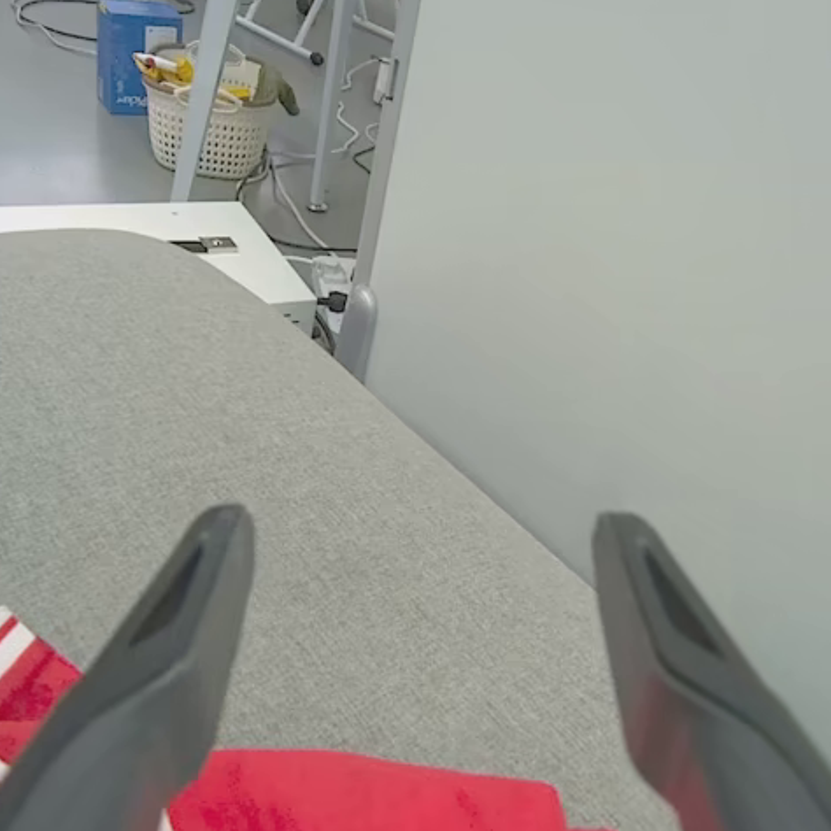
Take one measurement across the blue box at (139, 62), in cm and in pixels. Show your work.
True span ~ 21.2 cm
Edge pixels: (139, 0), (139, 114)
Apparent span = 114 - 0 = 114 px
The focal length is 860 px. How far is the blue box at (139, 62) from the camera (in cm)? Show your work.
Depth = focal length * true span / apparent span = 860 * 21.2 / 114 = 159.9 cm
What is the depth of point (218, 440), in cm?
43.1
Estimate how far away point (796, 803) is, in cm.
6.9
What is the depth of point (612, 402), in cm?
62.7
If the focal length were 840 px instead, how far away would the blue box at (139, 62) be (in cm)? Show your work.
Depth = focal length * true span / apparent span = 840 * 21.2 / 114 = 156.2 cm
